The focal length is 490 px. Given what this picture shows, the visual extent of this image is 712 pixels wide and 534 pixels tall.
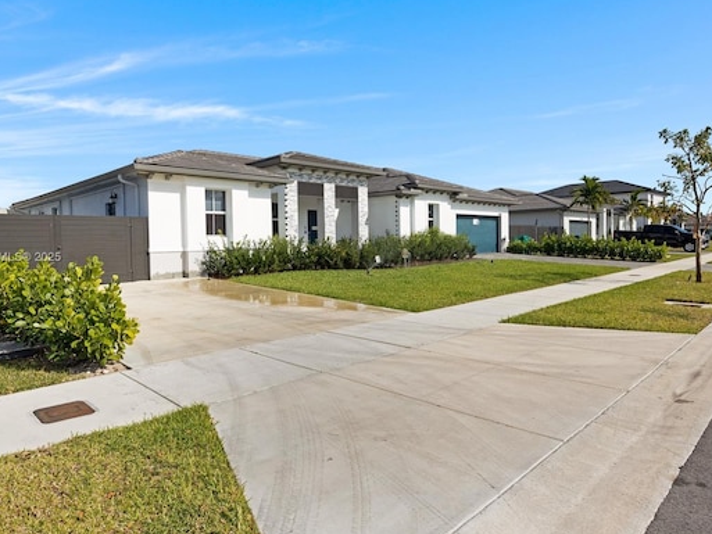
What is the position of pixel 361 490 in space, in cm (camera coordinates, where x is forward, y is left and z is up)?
(334, -3, -152)

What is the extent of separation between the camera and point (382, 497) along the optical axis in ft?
10.7

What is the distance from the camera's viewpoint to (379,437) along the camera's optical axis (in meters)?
4.18

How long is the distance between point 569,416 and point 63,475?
4.31 metres

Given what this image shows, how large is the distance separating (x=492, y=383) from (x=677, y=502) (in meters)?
2.39

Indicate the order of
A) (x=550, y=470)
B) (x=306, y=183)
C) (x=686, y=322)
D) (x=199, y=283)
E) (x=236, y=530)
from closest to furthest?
1. (x=236, y=530)
2. (x=550, y=470)
3. (x=686, y=322)
4. (x=199, y=283)
5. (x=306, y=183)

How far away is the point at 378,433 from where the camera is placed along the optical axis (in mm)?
4262

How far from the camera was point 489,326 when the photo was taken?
9.08m

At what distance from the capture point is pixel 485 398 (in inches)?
203

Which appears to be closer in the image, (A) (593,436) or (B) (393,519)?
(B) (393,519)

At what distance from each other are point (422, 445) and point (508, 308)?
303 inches

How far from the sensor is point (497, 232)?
35024 mm

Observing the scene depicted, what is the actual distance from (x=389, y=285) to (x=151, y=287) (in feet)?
23.8

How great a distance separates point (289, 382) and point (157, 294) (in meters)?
8.78

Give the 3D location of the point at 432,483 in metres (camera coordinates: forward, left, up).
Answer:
(3.46, -0.53, -1.51)

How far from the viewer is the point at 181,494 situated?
314 cm

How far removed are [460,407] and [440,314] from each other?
5.46 m

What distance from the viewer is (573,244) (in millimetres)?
31879

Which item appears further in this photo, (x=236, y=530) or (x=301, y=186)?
(x=301, y=186)

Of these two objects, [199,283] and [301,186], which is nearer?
[199,283]

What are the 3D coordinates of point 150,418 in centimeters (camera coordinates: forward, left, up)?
(448, 193, -142)

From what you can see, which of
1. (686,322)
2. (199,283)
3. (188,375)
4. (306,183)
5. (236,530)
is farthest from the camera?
(306,183)

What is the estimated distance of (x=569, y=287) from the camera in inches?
611
